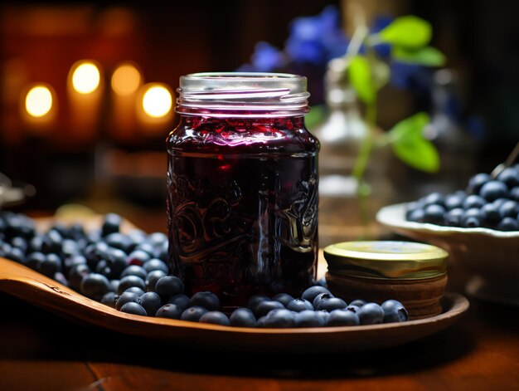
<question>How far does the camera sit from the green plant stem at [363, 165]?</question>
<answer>roughly 84.4 cm</answer>
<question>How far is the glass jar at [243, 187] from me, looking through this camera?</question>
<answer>roughly 62.0 cm</answer>
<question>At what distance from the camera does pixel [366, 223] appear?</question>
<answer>roughly 85.4 cm</answer>
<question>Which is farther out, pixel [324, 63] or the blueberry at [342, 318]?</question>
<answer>pixel [324, 63]</answer>
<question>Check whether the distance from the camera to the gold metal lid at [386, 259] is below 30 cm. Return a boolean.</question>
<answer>false</answer>
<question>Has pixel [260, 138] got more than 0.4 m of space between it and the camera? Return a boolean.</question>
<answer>true</answer>
